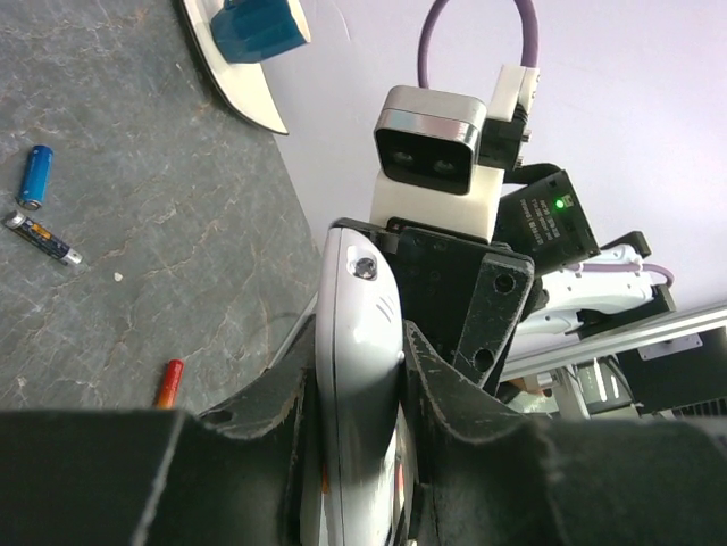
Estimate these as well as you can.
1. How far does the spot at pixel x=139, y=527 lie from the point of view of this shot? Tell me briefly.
Maybe 3 centimeters.
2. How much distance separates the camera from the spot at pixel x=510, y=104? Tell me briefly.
Maybe 17 centimeters.
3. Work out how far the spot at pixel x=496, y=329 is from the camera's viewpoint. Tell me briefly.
19 centimeters or so.
